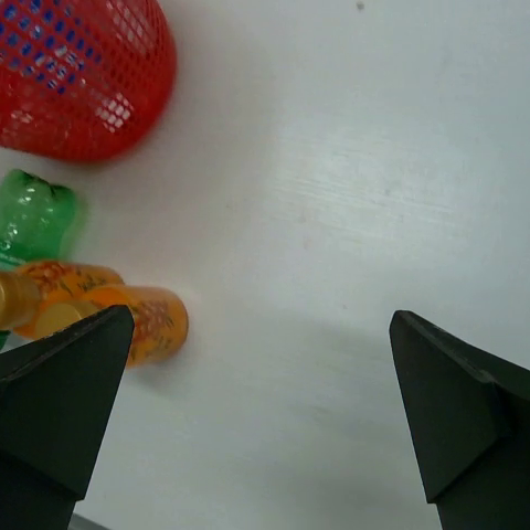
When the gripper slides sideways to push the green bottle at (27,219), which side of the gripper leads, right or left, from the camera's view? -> Left.
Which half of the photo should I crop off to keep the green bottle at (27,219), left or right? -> Right.
